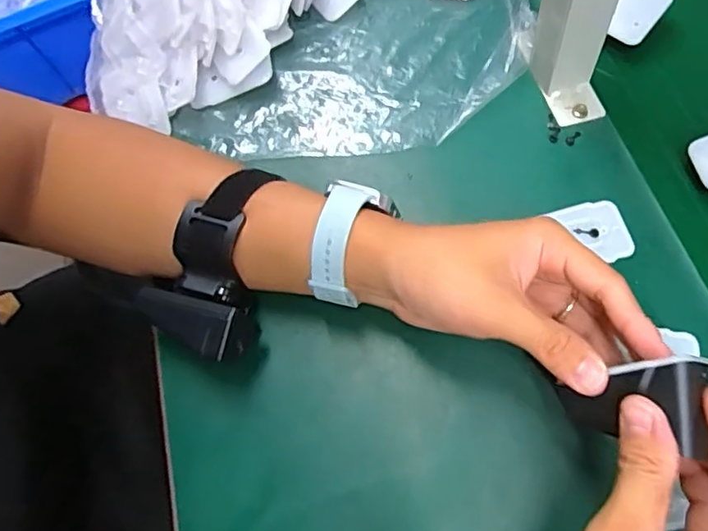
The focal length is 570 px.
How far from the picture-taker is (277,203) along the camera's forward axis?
33.9 centimetres

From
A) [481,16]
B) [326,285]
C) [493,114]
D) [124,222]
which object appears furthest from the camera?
[481,16]

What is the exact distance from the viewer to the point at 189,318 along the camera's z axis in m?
0.348

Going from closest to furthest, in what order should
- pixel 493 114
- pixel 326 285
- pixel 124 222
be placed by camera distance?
pixel 326 285 < pixel 124 222 < pixel 493 114

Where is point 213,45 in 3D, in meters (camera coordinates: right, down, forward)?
(-0.105, -0.169, 0.445)

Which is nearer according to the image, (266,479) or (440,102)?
(266,479)

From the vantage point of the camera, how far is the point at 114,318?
56.1 centimetres

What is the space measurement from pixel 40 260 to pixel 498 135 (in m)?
0.491

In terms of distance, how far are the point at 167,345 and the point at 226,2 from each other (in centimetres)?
25.1

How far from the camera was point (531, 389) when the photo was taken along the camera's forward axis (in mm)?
342

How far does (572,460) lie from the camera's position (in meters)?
0.319

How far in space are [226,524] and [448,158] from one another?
26.6 centimetres

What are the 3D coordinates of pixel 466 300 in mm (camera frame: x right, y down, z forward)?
(55, 17, 274)

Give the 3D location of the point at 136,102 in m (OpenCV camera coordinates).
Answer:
(-0.162, -0.126, 0.458)

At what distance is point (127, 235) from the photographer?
36.4 centimetres

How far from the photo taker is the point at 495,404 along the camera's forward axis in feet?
1.132

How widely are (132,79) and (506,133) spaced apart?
289mm

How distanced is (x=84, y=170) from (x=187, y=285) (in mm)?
91

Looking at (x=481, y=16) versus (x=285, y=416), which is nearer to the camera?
(x=285, y=416)

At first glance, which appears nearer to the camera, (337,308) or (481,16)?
(337,308)

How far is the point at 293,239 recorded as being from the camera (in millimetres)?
336

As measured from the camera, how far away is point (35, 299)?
0.559 m

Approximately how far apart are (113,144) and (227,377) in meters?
0.157
